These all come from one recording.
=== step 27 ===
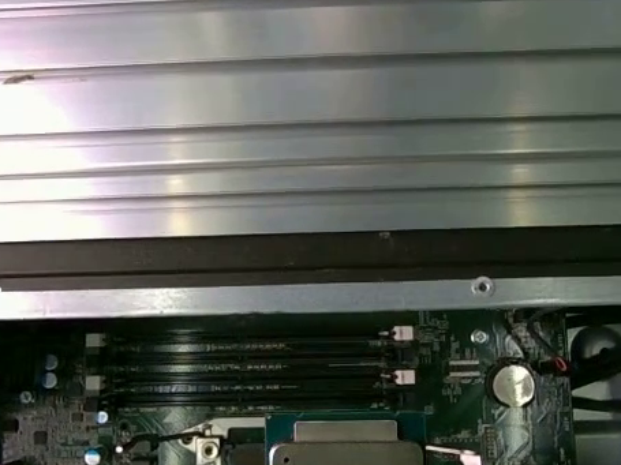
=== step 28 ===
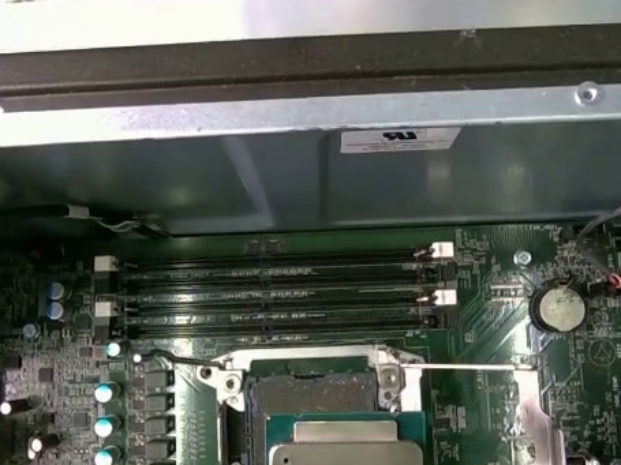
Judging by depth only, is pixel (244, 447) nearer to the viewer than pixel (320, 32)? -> yep
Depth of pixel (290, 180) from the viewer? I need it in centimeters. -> approx. 17.6 centimeters
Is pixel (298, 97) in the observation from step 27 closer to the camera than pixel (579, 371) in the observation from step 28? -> nope
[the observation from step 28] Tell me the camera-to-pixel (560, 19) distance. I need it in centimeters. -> approx. 29.8 centimeters
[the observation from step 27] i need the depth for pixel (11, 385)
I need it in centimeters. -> approx. 26.8 centimeters
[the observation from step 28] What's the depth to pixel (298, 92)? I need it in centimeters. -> approx. 10.6 centimeters
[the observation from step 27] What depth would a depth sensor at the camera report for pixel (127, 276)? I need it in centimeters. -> approx. 12.6 centimeters
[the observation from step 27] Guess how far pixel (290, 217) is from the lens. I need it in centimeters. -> approx. 31.1 centimeters
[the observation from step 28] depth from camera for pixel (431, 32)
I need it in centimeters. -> approx. 10.6 centimeters
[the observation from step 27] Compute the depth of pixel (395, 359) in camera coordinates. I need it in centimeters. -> approx. 25.5 centimeters
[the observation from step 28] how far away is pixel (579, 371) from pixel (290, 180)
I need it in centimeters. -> approx. 16.2 centimeters
